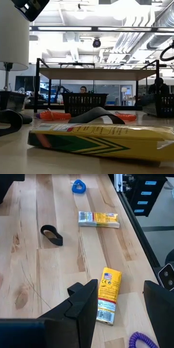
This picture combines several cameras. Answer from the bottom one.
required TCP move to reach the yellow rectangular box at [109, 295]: 0.006 m to the left / 0.085 m down / 0.129 m forward
